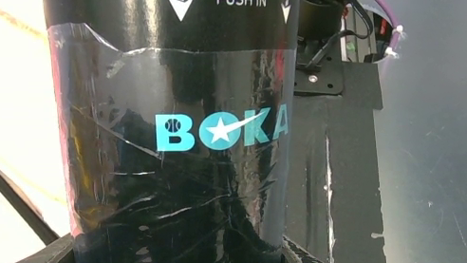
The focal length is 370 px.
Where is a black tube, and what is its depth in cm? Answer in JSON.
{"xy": [173, 35], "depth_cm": 7.1}
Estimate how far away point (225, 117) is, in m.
0.078
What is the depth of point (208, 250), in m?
0.085
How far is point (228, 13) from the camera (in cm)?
7.2
